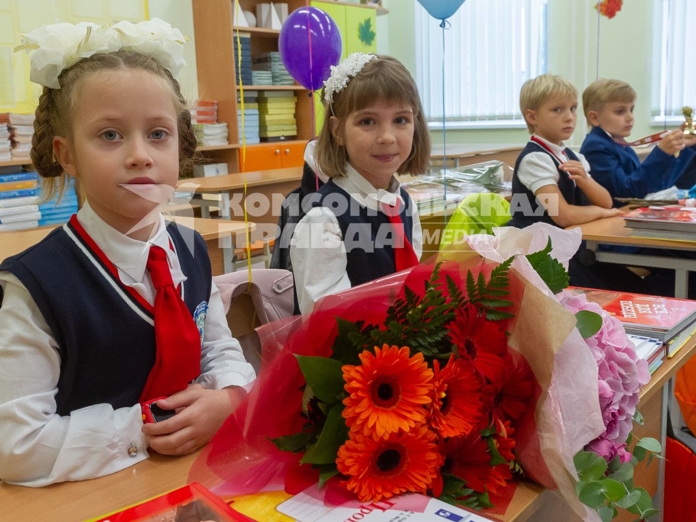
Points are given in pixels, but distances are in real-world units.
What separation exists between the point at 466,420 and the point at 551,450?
79mm

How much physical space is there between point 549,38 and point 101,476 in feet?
19.0

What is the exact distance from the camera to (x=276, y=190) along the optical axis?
3724 millimetres

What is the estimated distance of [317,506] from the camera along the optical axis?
2.07 ft

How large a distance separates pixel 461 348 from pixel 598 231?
5.92 ft

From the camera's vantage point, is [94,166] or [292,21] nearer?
[94,166]

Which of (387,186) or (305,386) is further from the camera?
(387,186)

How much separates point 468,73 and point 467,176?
3.00 metres

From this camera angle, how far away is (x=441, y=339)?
673 mm

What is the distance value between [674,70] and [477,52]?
1.59 meters

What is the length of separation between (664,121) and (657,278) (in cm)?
335

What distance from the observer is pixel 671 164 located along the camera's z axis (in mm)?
3097

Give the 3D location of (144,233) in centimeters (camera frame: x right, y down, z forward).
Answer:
(-27, -4, 92)

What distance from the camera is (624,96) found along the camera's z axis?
2829 mm

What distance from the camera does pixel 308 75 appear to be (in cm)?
285

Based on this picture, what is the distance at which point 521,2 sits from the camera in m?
5.76

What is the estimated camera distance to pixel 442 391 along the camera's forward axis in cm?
64

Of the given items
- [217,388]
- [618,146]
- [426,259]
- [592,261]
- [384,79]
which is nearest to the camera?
[426,259]

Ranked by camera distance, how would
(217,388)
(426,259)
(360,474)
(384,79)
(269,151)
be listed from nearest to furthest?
(360,474), (426,259), (217,388), (384,79), (269,151)

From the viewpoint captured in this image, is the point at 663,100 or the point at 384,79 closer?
the point at 384,79

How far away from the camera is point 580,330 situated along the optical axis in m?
0.66

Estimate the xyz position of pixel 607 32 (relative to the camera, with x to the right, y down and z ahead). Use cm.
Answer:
(213, -188, 559)

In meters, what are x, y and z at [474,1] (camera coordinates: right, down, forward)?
(1.11, -2.27, 5.91)
